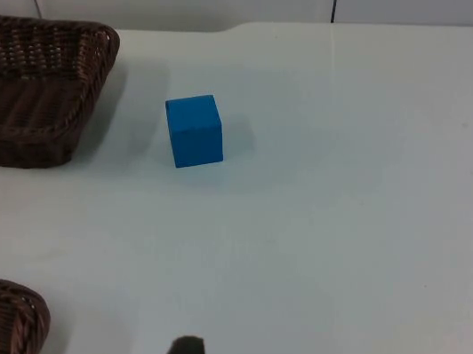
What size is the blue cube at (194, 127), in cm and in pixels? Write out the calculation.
Actual size ≈ 6.6 cm
Edge pixels: (190, 98), (200, 163)
Size in the image = √((200 - 190)² + (163 - 98)²) = 66 px
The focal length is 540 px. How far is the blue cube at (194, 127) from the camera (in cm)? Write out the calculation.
Distance = focal length · actual size / size in the image = 540 · 6.6 / 66 = 54.0 cm
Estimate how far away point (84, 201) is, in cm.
52.1
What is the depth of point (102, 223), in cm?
50.3
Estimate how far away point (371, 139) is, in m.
0.571
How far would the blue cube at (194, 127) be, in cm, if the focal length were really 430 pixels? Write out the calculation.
Distance = focal length · actual size / size in the image = 430 · 6.6 / 66 = 43.0 cm
